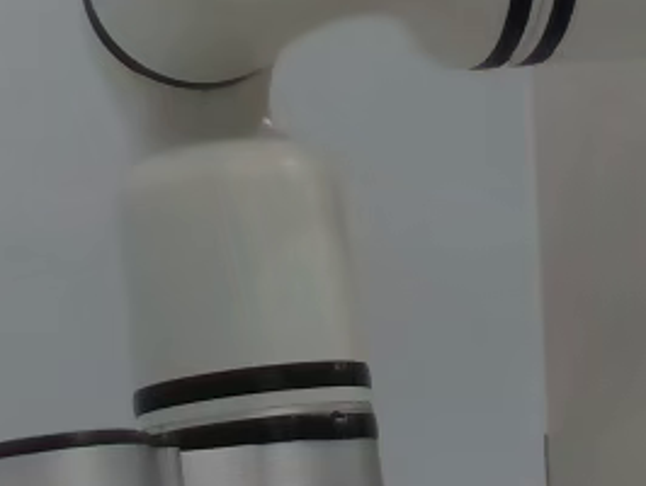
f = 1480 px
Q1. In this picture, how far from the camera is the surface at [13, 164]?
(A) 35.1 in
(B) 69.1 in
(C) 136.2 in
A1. A

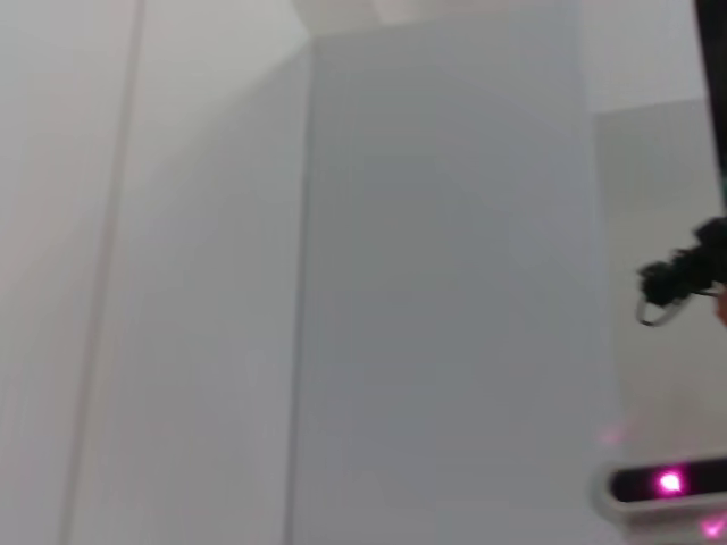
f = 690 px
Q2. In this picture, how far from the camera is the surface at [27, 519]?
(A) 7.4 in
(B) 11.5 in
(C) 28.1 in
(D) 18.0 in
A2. D

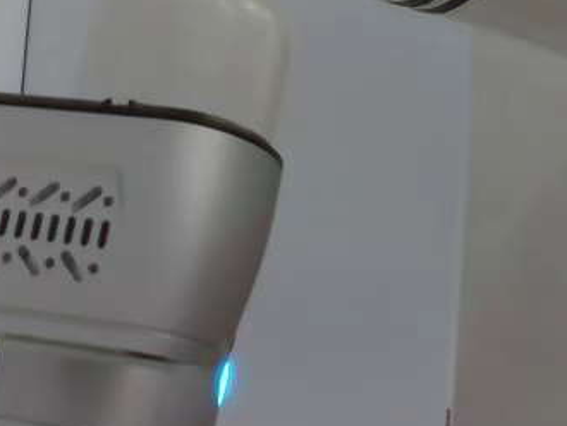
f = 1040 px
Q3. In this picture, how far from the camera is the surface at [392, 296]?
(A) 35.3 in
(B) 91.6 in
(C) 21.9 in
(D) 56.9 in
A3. A

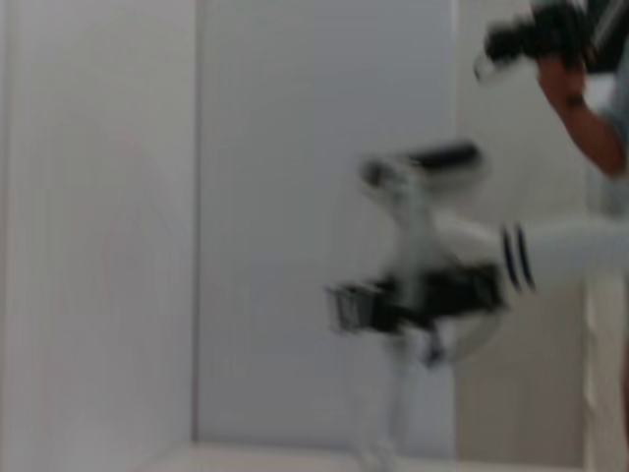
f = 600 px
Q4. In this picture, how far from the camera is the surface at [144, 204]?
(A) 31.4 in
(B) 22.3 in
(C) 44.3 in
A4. A

